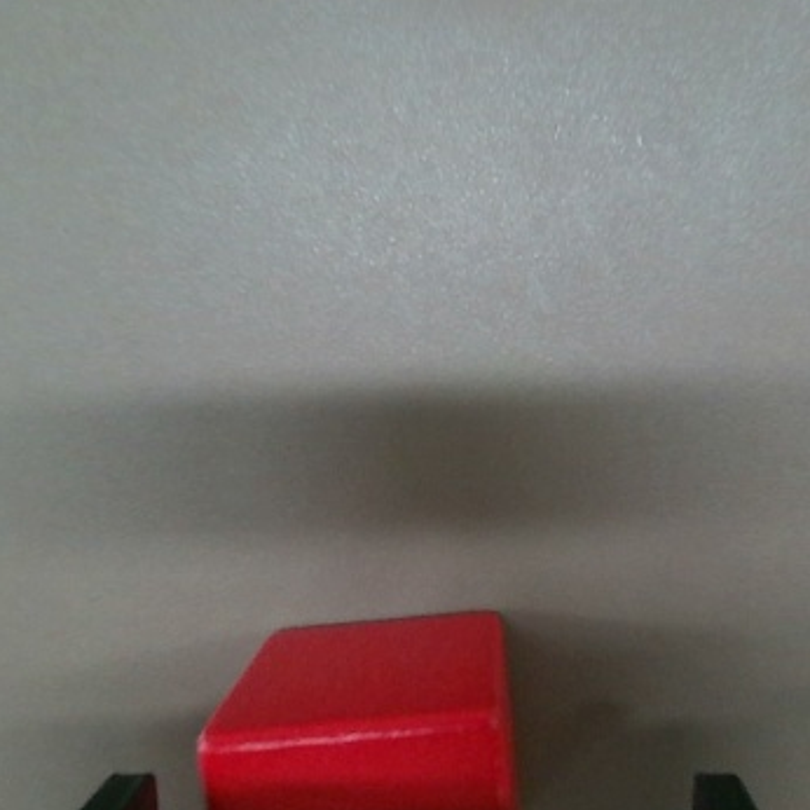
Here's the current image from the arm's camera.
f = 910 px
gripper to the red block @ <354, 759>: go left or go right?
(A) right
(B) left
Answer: (B) left
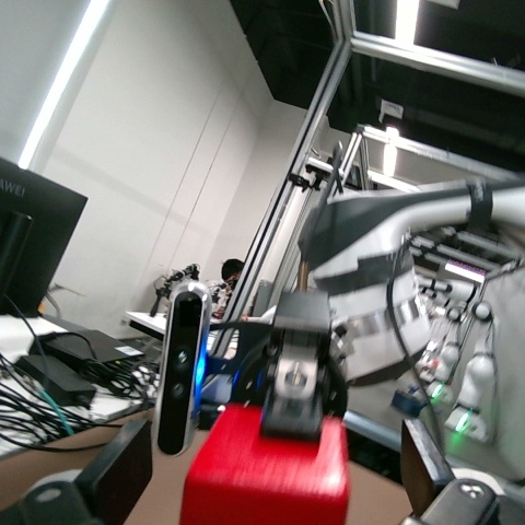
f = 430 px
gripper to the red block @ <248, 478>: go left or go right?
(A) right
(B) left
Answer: (B) left
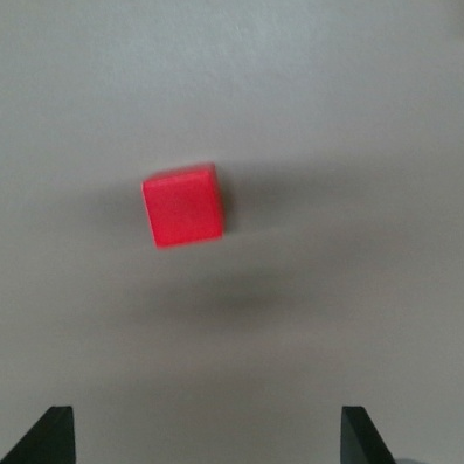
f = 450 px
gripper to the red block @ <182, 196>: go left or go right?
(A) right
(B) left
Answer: (B) left
